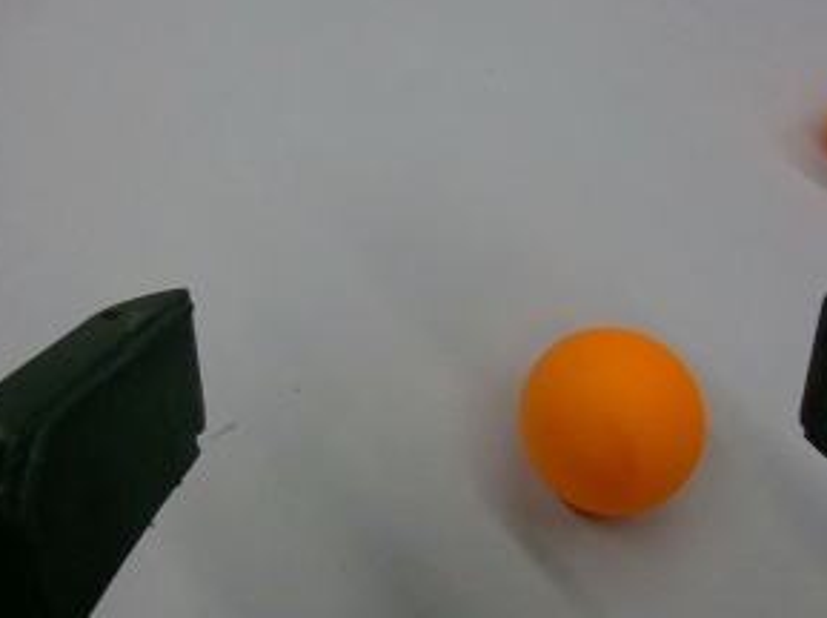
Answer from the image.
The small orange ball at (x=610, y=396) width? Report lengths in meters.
0.037

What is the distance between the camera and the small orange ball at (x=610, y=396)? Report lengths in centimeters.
12.4

